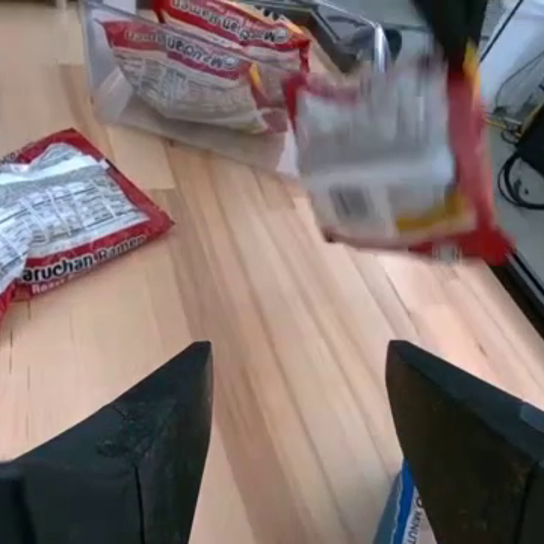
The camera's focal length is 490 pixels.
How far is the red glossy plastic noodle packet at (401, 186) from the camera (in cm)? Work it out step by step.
Actual size: about 9.3 cm
Endpoints: (381, 75), (414, 253)
Apparent size = sqrt((414 - 381)^2 + (253 - 75)^2) = 181 px
Depth = focal length * actual size / apparent size = 490 * 9.3 / 181 = 25.2 cm
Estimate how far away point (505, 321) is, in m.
0.39
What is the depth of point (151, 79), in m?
0.38
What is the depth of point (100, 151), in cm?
39.5
